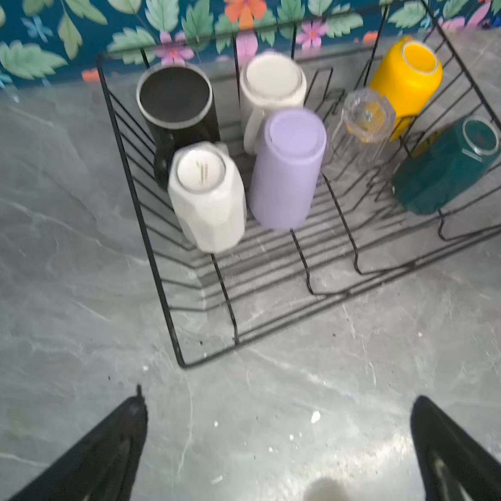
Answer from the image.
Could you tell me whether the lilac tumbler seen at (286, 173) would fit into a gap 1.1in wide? No
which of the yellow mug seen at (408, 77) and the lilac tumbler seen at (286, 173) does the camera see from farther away The yellow mug
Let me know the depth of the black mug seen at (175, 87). Approx. 11.8in
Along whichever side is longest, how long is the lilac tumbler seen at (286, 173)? Approx. 5.4in
